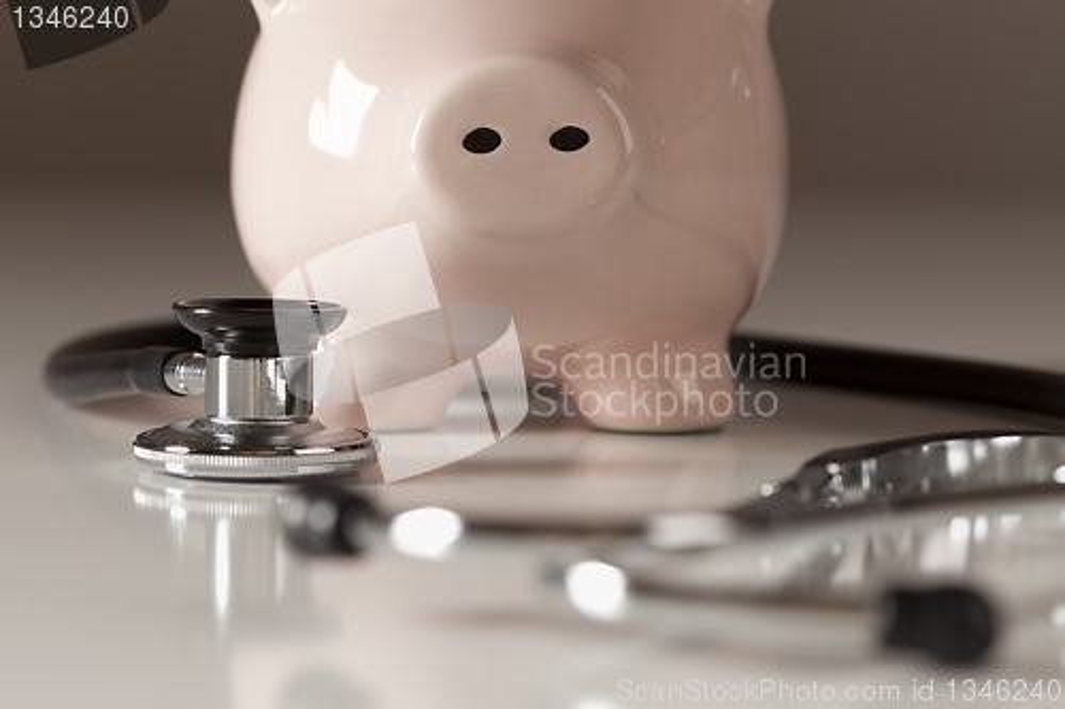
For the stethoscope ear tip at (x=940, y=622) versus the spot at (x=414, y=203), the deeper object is the spot at (x=414, y=203).
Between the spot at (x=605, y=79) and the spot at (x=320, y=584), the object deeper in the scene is the spot at (x=605, y=79).
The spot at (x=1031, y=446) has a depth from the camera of 45.7 centimeters.
